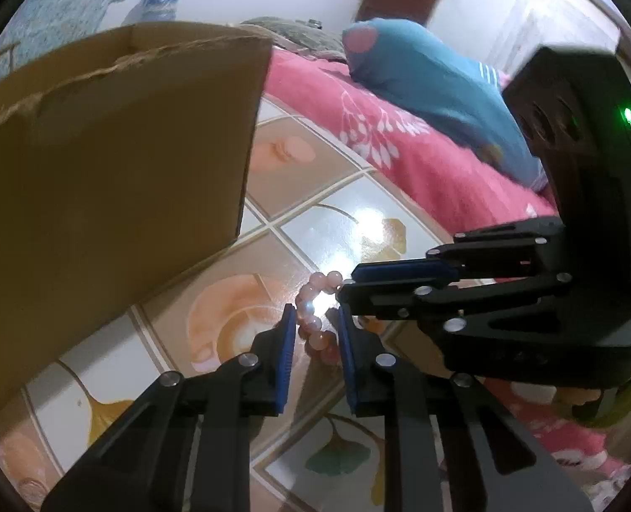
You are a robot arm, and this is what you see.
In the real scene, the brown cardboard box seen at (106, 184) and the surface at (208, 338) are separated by 0.083 m, point to point.
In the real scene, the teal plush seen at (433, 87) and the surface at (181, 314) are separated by 0.435 m, point to point.
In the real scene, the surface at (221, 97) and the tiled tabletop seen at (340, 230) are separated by 0.117 m, point to point.
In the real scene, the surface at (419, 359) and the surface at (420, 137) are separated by 0.250 m, point to point.
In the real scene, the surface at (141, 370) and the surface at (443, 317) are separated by 0.133 m, point to point.
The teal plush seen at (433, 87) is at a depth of 0.311 m.
